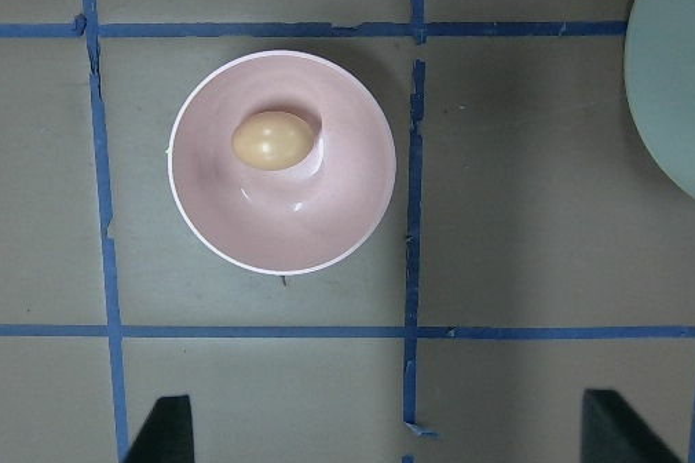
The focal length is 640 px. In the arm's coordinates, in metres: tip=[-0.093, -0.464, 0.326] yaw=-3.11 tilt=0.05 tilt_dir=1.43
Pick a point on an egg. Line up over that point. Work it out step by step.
Egg: pixel (271, 141)
Spot straight below the gripper: (356, 193)
Gap right in the image ≈ -0.059 m
Gap up in the image ≈ 0.040 m
Image right, in the arm's axes = (cos(yaw), sin(yaw)) = (cos(-3.11), sin(-3.11)) = (-1.000, -0.032)
Image up, in the arm's axes = (-sin(yaw), cos(yaw)) = (0.032, -1.000)
Move = gap right × image right + gap up × image up = -0.059 × (-1.000, -0.032) + 0.040 × (0.032, -1.000) = (0.060, -0.038) m
New position = tip + move = (-0.093, -0.464) + (0.060, -0.038) = (-0.033, -0.502) m
Distance to move = √(0.060² + (-0.038)²) = 0.071 m
Lined up before the move (within 0.02 m)? 0.071 ≥ 0.02, so no
